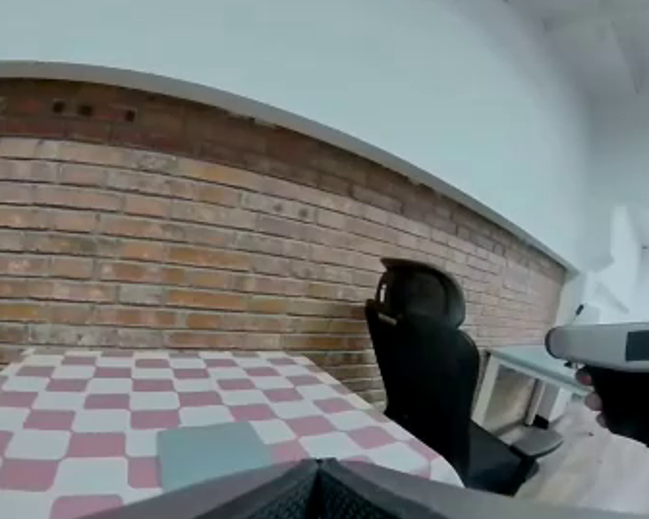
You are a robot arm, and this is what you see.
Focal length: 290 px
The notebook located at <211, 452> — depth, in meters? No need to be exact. 0.32
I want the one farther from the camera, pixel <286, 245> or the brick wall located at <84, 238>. pixel <286, 245>
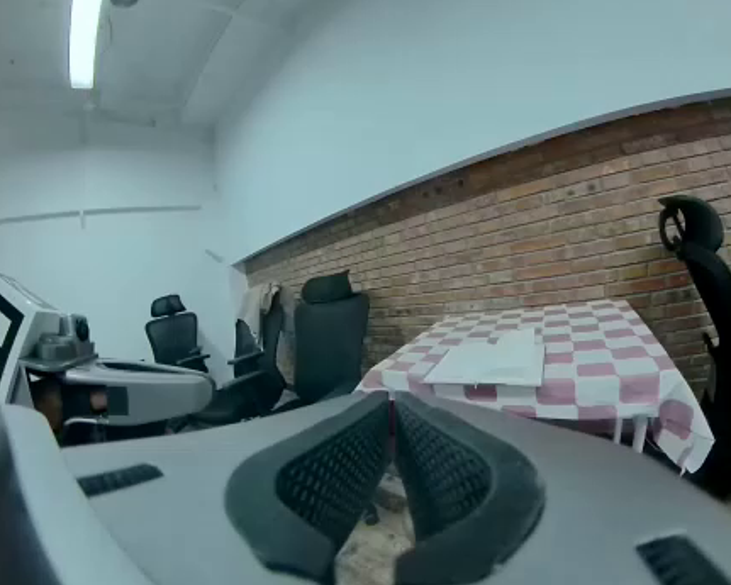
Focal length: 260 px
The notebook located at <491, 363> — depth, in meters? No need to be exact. 0.59
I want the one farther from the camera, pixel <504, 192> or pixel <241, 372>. pixel <241, 372>
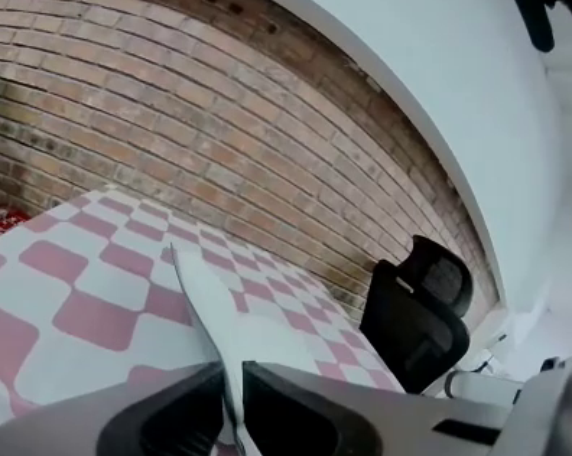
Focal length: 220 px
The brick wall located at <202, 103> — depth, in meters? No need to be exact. 0.54
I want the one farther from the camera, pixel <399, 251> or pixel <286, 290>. pixel <399, 251>
